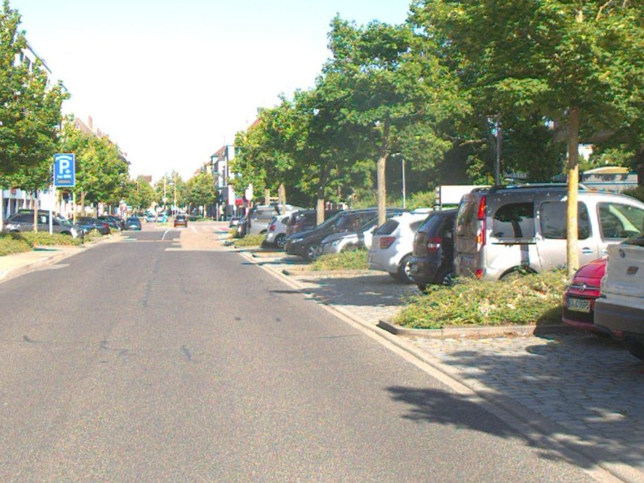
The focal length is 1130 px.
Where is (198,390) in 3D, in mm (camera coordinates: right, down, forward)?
(-1040, 1203, 9536)

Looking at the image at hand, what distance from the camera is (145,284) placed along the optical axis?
23557mm

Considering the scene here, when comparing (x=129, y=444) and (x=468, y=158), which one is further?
(x=468, y=158)

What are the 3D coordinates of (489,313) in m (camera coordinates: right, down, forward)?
(2.11, 0.87, 14.71)

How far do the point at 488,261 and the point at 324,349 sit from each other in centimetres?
509

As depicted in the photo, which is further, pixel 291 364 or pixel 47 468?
pixel 291 364

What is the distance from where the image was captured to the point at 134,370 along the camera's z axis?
10.8m

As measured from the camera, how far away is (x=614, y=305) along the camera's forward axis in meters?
10.9

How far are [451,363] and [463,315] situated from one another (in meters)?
3.23

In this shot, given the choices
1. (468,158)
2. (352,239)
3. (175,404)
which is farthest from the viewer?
(468,158)

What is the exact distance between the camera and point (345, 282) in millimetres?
23785

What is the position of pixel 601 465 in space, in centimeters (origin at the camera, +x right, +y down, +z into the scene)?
(171, 131, 716)

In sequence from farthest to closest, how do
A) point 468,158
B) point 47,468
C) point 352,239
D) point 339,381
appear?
point 468,158 → point 352,239 → point 339,381 → point 47,468

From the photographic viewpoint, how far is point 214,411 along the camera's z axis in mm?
8634

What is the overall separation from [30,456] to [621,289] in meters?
6.21

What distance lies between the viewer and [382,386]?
998 centimetres

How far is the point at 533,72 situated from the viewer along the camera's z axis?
1534cm

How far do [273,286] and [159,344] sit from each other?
995cm

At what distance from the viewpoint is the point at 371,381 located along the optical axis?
10.3 m

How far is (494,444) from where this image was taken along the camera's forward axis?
7724 mm

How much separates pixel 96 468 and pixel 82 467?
125 millimetres

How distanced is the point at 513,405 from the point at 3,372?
4759 millimetres
